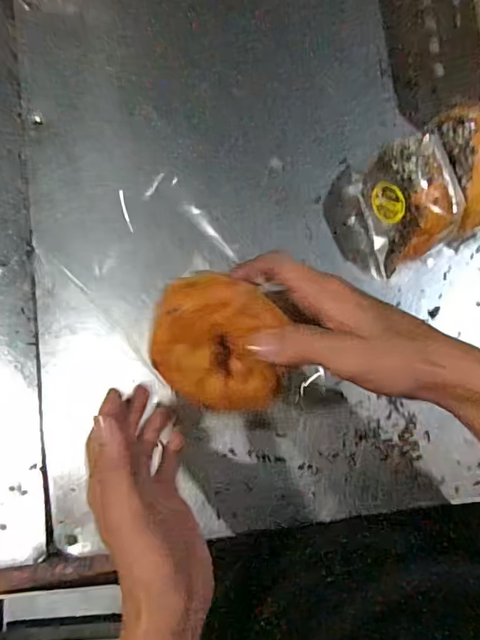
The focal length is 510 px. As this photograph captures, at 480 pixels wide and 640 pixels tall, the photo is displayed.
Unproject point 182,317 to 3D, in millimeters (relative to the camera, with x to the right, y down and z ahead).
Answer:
(-33, -1, 298)

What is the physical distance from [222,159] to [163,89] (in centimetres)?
9.5

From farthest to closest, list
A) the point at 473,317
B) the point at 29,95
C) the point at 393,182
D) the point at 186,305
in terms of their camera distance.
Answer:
1. the point at 29,95
2. the point at 473,317
3. the point at 393,182
4. the point at 186,305

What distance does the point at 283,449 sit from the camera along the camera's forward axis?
436mm

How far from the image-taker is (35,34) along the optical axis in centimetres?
51.4

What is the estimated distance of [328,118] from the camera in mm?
487

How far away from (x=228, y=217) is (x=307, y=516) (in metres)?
0.270

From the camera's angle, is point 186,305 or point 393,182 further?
point 393,182

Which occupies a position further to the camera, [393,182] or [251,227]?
[251,227]

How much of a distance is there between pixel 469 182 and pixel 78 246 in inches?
13.09

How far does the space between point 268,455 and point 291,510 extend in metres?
0.048

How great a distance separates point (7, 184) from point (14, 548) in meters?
0.329

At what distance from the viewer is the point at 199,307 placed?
300mm

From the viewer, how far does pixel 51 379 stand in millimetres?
457

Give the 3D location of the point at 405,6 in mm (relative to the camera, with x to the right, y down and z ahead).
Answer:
(165, -312, 511)

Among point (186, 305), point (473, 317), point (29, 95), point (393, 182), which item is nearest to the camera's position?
point (186, 305)

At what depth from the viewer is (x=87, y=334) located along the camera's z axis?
0.469 m

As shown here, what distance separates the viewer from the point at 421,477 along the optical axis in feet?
1.411

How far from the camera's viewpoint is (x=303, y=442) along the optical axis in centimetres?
43.6

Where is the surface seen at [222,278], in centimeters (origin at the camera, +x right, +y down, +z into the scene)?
(-1.0, -2.5, 30.3)

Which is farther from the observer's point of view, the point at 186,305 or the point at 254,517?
the point at 254,517

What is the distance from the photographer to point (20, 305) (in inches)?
18.42

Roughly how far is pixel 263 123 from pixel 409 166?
16.5 centimetres
